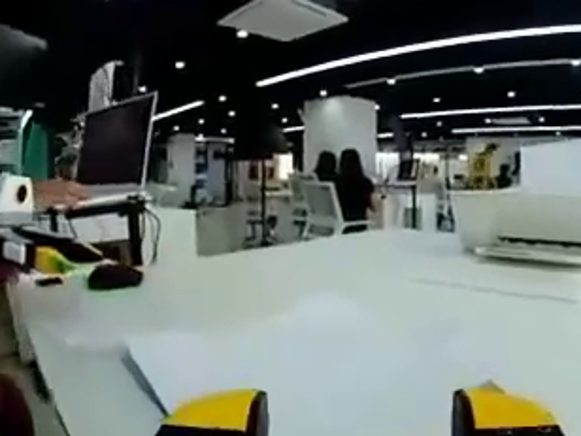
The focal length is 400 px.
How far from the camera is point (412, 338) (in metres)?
0.403

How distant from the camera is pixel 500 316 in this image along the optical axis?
17.37 inches

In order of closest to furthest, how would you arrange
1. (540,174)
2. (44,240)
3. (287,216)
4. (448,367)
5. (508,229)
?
(448,367), (44,240), (508,229), (540,174), (287,216)

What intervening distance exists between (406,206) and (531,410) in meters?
4.156

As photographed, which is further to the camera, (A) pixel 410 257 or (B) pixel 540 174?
(B) pixel 540 174

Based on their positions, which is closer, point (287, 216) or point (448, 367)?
point (448, 367)

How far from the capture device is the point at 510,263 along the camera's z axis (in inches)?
29.06

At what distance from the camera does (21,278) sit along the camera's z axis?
0.654 meters

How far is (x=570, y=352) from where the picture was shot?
12.13 inches

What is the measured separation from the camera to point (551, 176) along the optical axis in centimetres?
94.0

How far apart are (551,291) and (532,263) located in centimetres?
22.4

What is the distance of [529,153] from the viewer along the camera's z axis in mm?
1012

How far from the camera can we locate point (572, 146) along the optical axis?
3.002 ft

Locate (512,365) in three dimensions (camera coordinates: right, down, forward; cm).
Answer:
(20.1, 14.0, 30.9)

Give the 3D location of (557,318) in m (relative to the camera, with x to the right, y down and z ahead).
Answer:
(0.328, 0.129, 0.403)

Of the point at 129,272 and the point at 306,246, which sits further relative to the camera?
the point at 306,246

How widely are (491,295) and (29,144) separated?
1717 millimetres

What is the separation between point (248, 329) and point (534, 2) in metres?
4.322

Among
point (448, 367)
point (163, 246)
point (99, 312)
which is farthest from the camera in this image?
point (163, 246)

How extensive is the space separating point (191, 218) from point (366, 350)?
6.927ft

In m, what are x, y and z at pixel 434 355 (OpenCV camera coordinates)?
(0.137, 0.137, 0.354)

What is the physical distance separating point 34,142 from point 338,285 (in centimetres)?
147.9

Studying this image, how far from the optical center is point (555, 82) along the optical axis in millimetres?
4490
